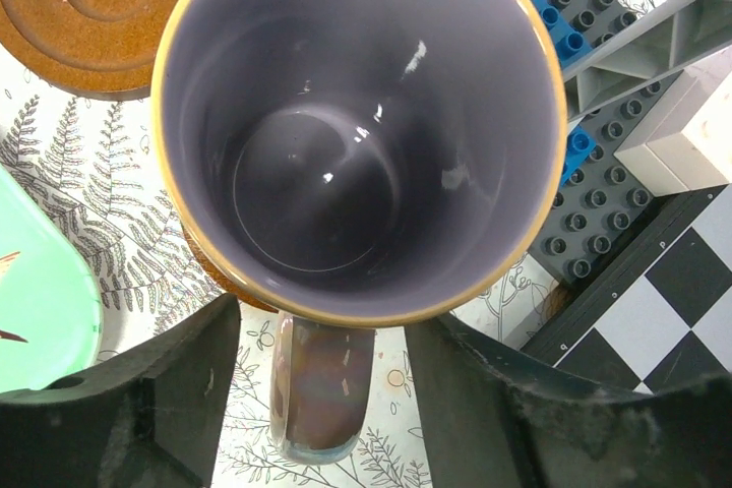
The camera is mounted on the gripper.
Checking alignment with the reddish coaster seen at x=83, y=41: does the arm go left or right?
left
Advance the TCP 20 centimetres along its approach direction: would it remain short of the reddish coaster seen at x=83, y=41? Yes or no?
no
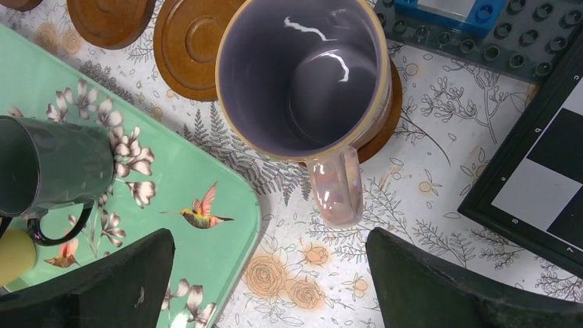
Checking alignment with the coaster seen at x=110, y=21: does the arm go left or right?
left
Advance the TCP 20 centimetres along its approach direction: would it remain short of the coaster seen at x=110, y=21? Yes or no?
yes
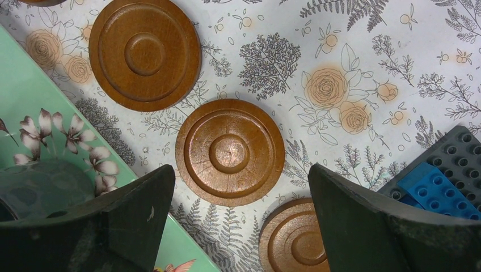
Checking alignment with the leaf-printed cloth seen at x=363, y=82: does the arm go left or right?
right
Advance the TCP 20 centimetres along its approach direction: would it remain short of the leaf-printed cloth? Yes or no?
no
